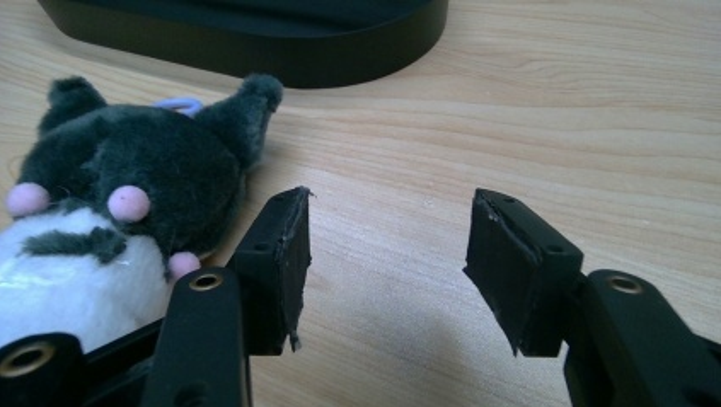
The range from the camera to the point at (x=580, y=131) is 17.0 cm.
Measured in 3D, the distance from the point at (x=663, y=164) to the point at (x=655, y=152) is 0.7 cm.
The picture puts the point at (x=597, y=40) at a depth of 21.1 cm.
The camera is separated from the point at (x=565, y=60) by 20.2 cm.
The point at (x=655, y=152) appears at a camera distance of 16.1 cm.
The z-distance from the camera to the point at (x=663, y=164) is 15.7 cm.
